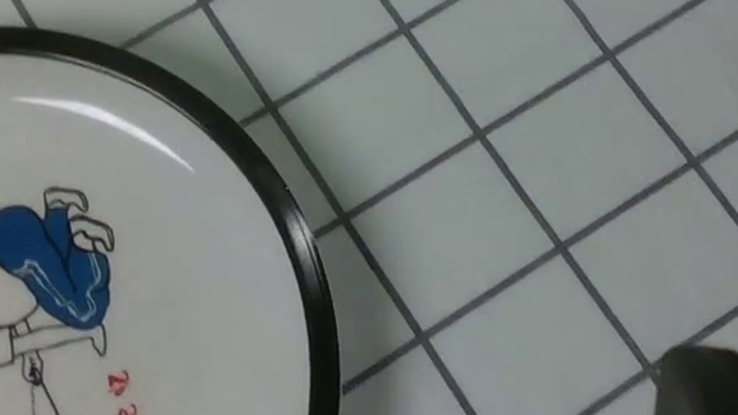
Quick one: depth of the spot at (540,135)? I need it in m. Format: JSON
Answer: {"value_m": 0.343}
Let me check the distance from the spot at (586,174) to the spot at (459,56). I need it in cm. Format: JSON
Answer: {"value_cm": 5.2}
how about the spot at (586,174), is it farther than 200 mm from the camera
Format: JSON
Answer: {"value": true}
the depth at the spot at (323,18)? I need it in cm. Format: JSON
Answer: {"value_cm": 35.0}
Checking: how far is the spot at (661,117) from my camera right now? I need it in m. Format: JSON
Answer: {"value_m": 0.346}
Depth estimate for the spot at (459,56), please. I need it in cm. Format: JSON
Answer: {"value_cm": 34.9}
